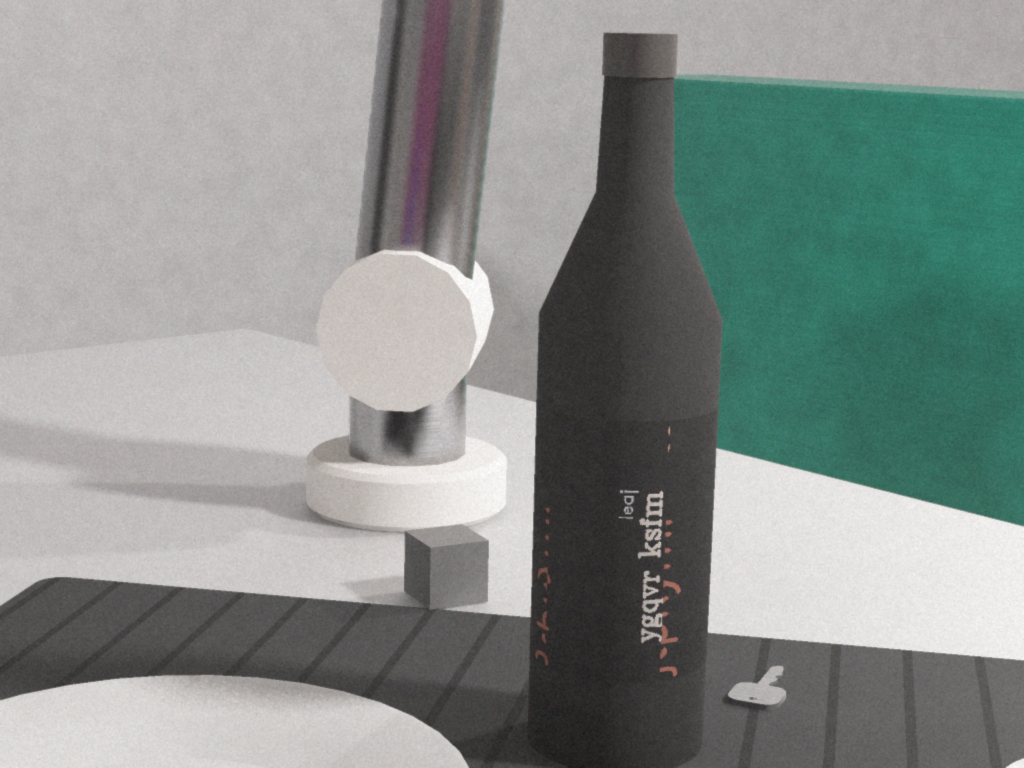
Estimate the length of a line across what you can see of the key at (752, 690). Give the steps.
Actual size ≈ 2.5 cm
Edge pixels: (728, 693), (778, 687)
Size in the image = √((778 − 728)² + (693 − 687)²) = 50 px
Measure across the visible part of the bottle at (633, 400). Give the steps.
Actual size ≈ 7.4 cm
Edge pixels: (536, 398), (718, 403)
Size in the image = √((718 − 536)² + (403 − 398)²) = 182 px
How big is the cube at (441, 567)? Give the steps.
Actual size ≈ 4.6 cm
Edge pixels: (404, 567), (488, 567)
Size in the image = 488 − 404 = 84 px
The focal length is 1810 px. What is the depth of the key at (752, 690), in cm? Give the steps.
Distance from the camera = focal length × actual size ÷ size in the image = 1810 × 2.5 ÷ 50 = 90.5 cm
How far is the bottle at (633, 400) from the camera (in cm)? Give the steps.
Distance from the camera = focal length × actual size ÷ size in the image = 1810 × 7.4 ÷ 182 = 73.6 cm
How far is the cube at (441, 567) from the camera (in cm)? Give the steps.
Distance from the camera = focal length × actual size ÷ size in the image = 1810 × 4.6 ÷ 84 = 99.1 cm
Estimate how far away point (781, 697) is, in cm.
83.0
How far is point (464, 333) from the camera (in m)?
1.07
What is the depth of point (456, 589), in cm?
95.4
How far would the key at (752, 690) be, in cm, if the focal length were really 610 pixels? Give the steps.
Distance from the camera = focal length × actual size ÷ size in the image = 610 × 2.5 ÷ 50 = 30.5 cm
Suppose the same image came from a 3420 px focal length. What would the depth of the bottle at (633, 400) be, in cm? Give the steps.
Distance from the camera = focal length × actual size ÷ size in the image = 3420 × 7.4 ÷ 182 = 139.1 cm
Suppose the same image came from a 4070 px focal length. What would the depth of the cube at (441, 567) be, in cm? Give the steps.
Distance from the camera = focal length × actual size ÷ size in the image = 4070 × 4.6 ÷ 84 = 222.9 cm
